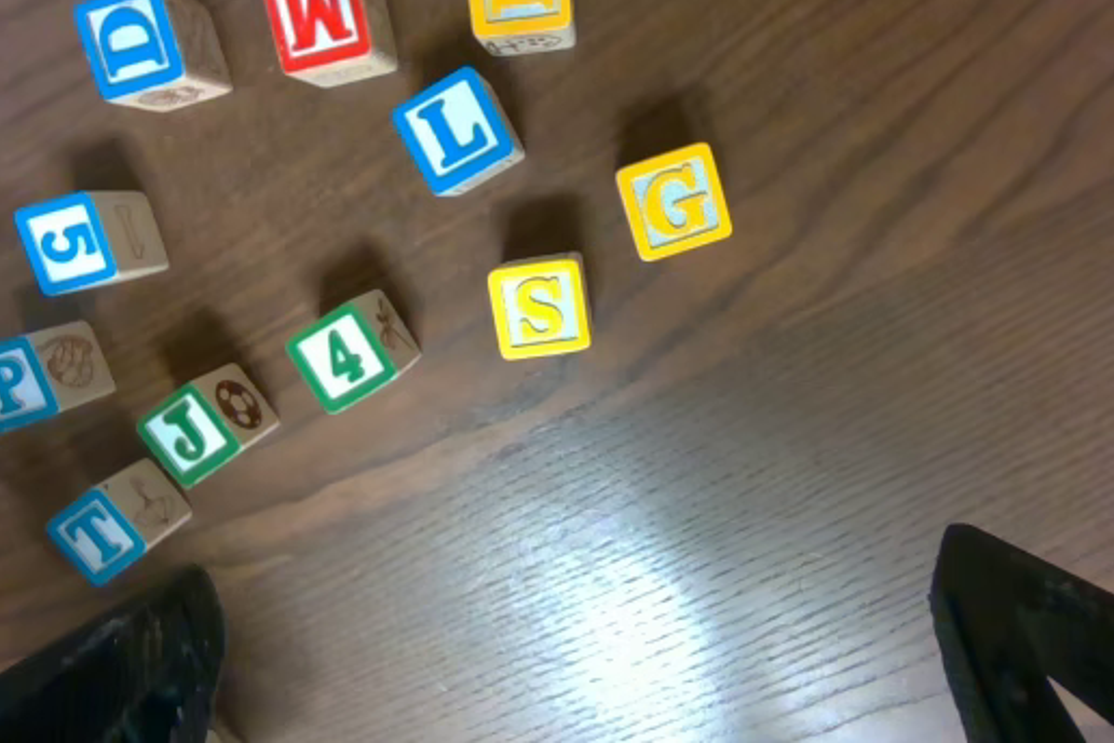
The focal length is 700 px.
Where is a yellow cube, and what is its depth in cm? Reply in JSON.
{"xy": [670, 184], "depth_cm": 21.6}
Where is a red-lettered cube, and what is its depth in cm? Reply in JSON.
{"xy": [337, 61], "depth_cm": 21.8}
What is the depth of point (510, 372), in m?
0.27
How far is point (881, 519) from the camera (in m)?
0.27
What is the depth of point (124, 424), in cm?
28.3
